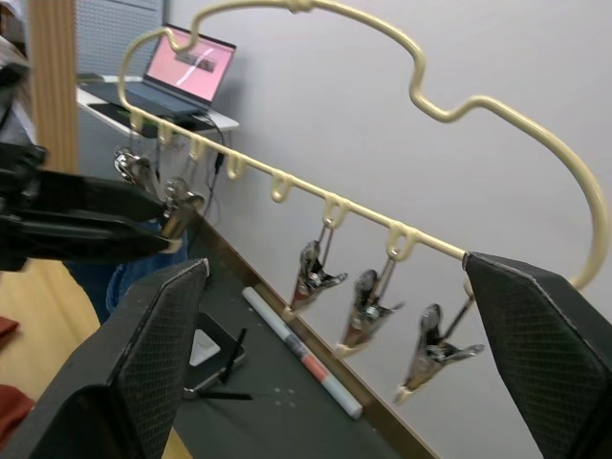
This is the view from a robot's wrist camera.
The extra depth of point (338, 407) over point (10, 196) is 101.3 centimetres.
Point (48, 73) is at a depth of 43.8 centimetres.
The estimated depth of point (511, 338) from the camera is 8.1 centimetres.
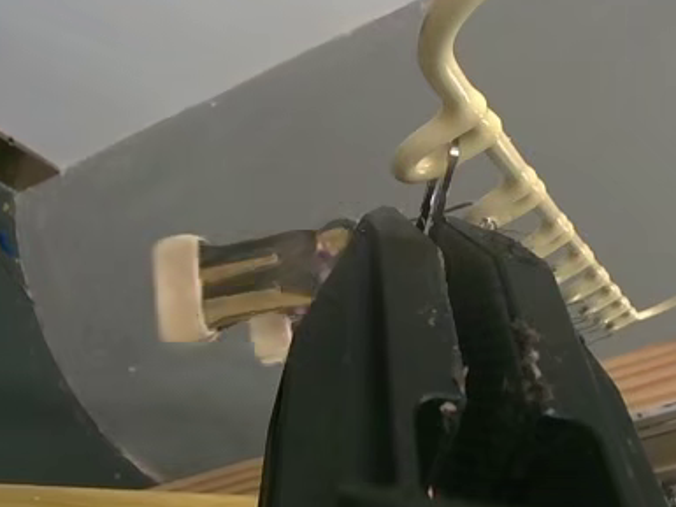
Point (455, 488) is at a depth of 6.8 centimetres.
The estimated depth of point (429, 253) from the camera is 7.7 centimetres.
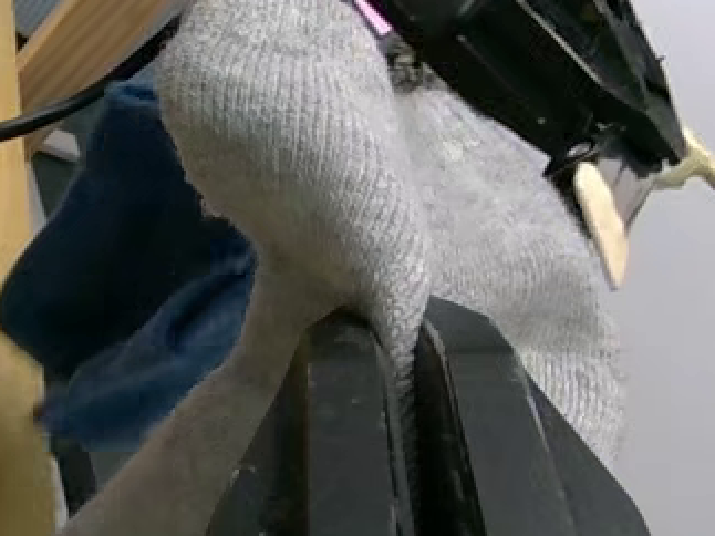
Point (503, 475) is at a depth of 6.7 centimetres.
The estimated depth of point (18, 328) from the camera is 30.7 centimetres.
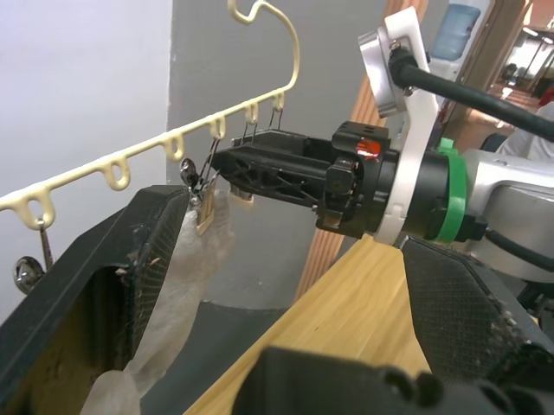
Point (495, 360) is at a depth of 6.5 centimetres.
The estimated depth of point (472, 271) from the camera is 7.6 centimetres.
